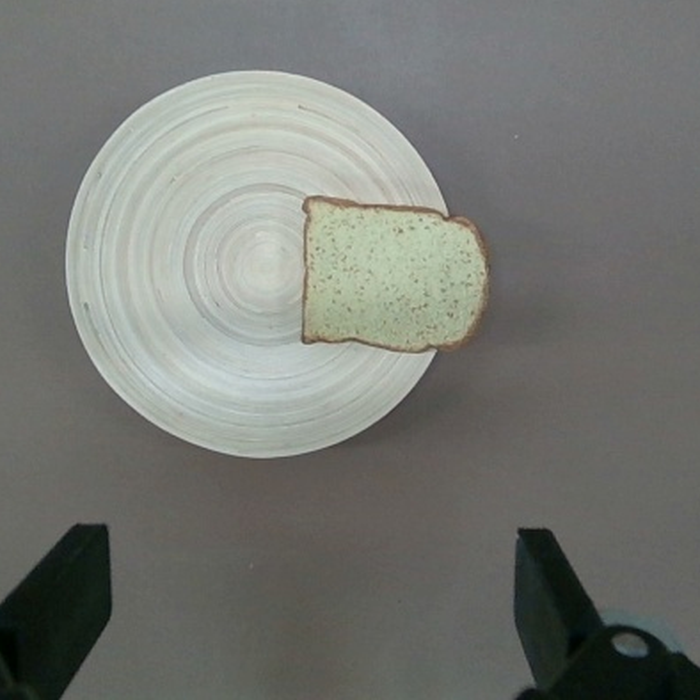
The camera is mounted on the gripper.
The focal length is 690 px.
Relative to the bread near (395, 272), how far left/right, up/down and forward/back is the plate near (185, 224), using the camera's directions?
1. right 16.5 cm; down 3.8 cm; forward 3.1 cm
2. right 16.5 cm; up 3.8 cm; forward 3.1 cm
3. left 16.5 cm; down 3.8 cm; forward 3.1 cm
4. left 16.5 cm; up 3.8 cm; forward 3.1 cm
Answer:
4
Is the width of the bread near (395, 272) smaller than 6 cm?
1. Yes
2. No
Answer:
2
